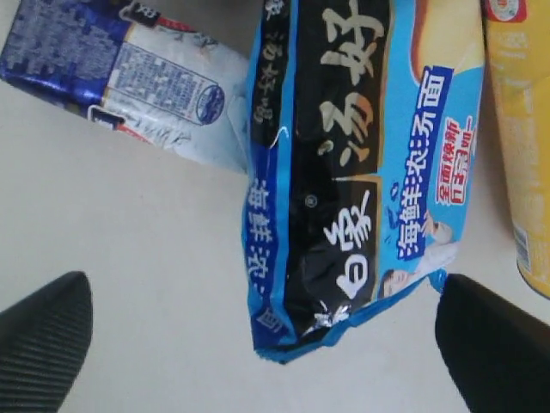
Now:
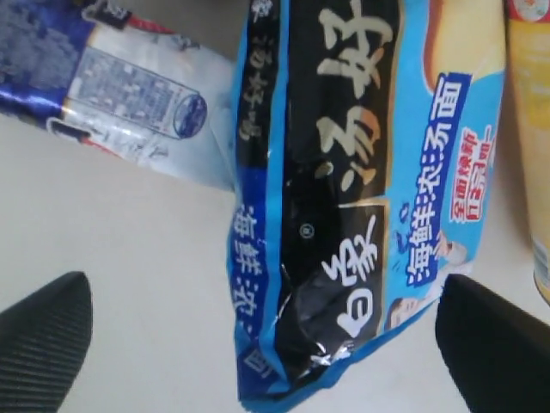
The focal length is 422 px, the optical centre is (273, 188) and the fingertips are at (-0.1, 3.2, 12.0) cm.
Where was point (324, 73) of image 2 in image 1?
[326, 63]
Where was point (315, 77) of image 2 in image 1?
[319, 66]
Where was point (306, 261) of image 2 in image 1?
[310, 227]
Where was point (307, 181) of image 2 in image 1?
[311, 157]
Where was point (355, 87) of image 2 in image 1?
[352, 76]
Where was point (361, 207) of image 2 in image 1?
[356, 181]
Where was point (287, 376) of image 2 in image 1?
[295, 330]
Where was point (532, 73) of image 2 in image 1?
[507, 68]
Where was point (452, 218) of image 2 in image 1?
[438, 200]
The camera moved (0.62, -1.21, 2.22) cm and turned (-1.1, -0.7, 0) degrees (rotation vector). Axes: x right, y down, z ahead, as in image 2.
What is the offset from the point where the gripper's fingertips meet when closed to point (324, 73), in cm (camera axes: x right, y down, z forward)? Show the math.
In image 1: (326, 63)
Lens distortion: small
Without the rotation = (326, 63) rotated by (1.1, 0.7, 0) degrees = (332, 54)
Shift in y = 54 - 73 = -19 px
Pixels from centre = 54 - 188 = -134 px
Depth = (focal length × move down - pixels from centre × move ahead) / shift = (422 × (-1.21) - (-134) × 2.22) / (-19) = (-510.62 - (-297.48)) / (-19) = -213.14 / (-19) = 11.2 cm
Right of the camera = (x - centre x) × depth / focal length = (324 - 273) × 11.2 / 422 = 1.4 cm
Down from the camera = (y - centre y) × depth / focal length = (73 - 188) × 11.2 / 422 = -3.1 cm
Offset = (right, down, depth) - fingertips = (1.4, -3.1, 11.2) - (-0.1, 3.2, 12.0) = (1.5, -6.3, -0.8) cm
Between the fingers? no
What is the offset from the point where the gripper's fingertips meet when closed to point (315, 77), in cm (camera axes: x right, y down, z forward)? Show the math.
In image 1: (319, 66)
Lens distortion: small
Without the rotation = (319, 66) rotated by (1.1, 0.7, 0) degrees = (325, 57)
Shift in y = 57 - 77 = -20 px
Pixels from centre = 57 - 188 = -131 px
Depth = (focal length × move down - pixels from centre × move ahead) / shift = (422 × (-1.21) - (-131) × 2.22) / (-20) = (-510.62 - (-290.82)) / (-20) = -219.8 / (-20) = 11.0 cm
Right of the camera = (x - centre x) × depth / focal length = (315 - 273) × 11.0 / 422 = 1.1 cm
Down from the camera = (y - centre y) × depth / focal length = (77 - 188) × 11.0 / 422 = -2.9 cm
Offset = (right, down, depth) - fingertips = (1.1, -2.9, 11.0) - (-0.1, 3.2, 12.0) = (1.2, -6.1, -1.0) cm
Between the fingers? no
